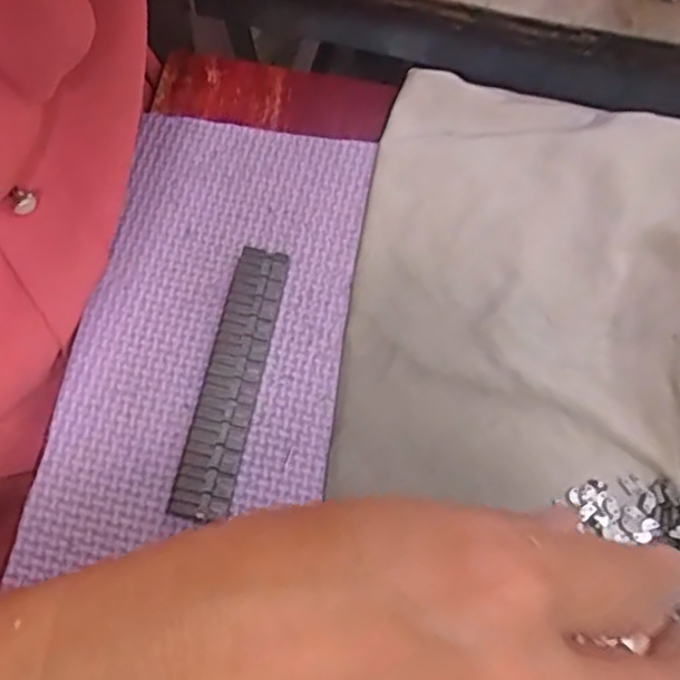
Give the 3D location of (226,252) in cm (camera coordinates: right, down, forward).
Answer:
(-4.4, -3.4, 27.8)

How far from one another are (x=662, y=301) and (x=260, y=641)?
21.3 cm

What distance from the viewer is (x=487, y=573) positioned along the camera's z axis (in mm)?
139

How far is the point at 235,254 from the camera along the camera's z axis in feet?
0.908

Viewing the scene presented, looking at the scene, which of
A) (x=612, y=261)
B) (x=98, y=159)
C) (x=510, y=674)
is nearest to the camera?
(x=510, y=674)

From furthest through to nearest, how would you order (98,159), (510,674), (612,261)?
(612,261), (98,159), (510,674)

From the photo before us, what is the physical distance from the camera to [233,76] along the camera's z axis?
316 millimetres

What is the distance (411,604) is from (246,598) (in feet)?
0.103

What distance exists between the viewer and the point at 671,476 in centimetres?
25.5

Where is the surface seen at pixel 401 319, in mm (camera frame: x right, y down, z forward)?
(23, -8, 270)

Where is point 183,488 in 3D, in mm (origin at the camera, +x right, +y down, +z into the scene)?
(-51, 48, 237)

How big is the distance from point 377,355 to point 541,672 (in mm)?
142

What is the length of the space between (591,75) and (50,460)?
0.895ft

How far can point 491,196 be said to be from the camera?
290 millimetres

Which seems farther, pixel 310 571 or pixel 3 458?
pixel 3 458

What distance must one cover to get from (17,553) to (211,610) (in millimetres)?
124

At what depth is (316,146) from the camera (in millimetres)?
297

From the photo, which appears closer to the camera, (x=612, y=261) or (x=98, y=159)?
(x=98, y=159)

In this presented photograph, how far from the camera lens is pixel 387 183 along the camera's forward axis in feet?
0.951

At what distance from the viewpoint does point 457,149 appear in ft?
0.977

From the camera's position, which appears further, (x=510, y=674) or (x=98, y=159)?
(x=98, y=159)

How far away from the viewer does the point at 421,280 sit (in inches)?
10.86

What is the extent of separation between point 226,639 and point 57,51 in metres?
0.150
